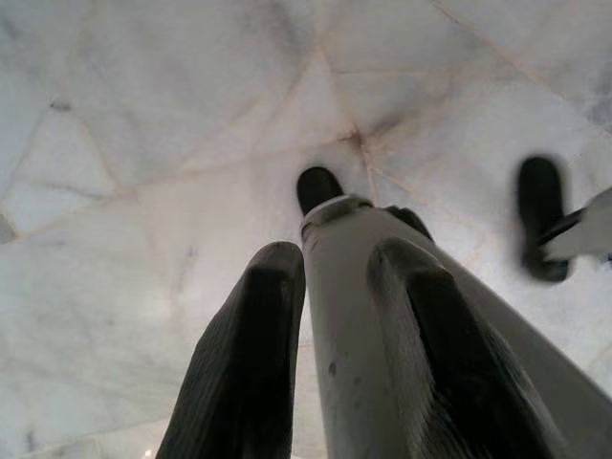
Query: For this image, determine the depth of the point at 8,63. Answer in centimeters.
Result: 59.9 cm
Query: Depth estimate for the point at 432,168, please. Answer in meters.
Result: 0.603 m
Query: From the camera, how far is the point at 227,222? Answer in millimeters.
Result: 627 mm
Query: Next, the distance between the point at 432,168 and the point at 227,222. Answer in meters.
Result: 0.338 m
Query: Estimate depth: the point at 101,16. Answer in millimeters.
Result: 583 mm
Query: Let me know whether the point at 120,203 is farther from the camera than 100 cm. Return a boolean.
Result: false
